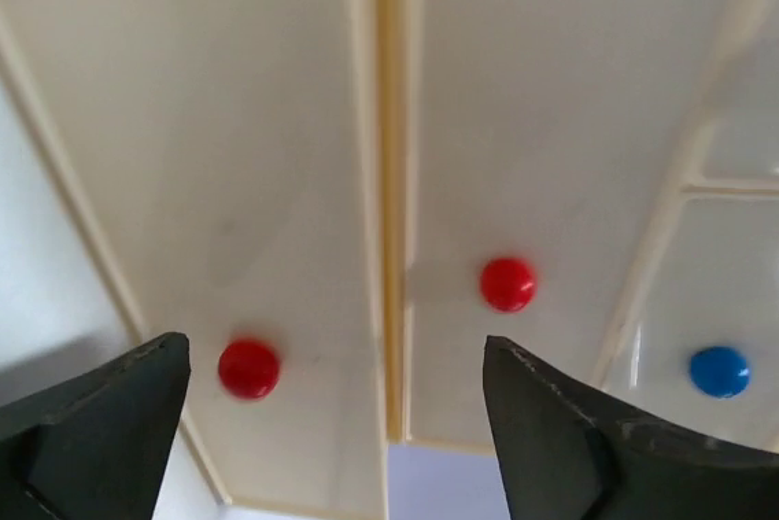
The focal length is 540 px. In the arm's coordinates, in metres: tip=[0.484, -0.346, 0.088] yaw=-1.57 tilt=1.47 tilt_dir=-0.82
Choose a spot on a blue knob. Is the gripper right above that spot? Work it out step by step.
Blue knob: pixel (719, 372)
Going straight down, the gripper lands at: (110, 337)
Offset right in the image ≈ 0.062 m
Offset up in the image ≈ -0.021 m
Image right, in the arm's axes = (cos(yaw), sin(yaw)) = (cos(-1.57), sin(-1.57)) = (0.001, -1.000)
Image up, in the arm's axes = (-sin(yaw), cos(yaw)) = (1.000, 0.001)
Move = offset right × image right + offset up × image up = 0.062 × (0.001, -1.000) + (-0.021) × (1.000, 0.001) = (-0.021, -0.062) m
Goal = tip + move = (0.484, -0.346) + (-0.021, -0.062) = (0.463, -0.408) m
Length of the move = √((-0.021)² + (-0.062)²) = 0.065 m
Lined up (within 0.02 m)? 0.065 ≥ 0.02, so no
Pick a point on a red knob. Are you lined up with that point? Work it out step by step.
Red knob: pixel (250, 369)
Going straight down, the gripper lands at: (110, 337)
Offset right in the image ≈ 0.007 m
Offset up in the image ≈ -0.010 m
Image right, in the arm's axes = (cos(yaw), sin(yaw)) = (cos(-1.57), sin(-1.57)) = (0.001, -1.000)
Image up, in the arm's axes = (-sin(yaw), cos(yaw)) = (1.000, 0.001)
Move = offset right × image right + offset up × image up = 0.007 × (0.001, -1.000) + (-0.010) × (1.000, 0.001) = (-0.010, -0.007) m
Goal = tip + move = (0.484, -0.346) + (-0.010, -0.007) = (0.474, -0.353) m
Length of the move = √((-0.010)² + (-0.007)²) = 0.012 m
Lined up (within 0.02 m)? 0.012 < 0.02, so yes
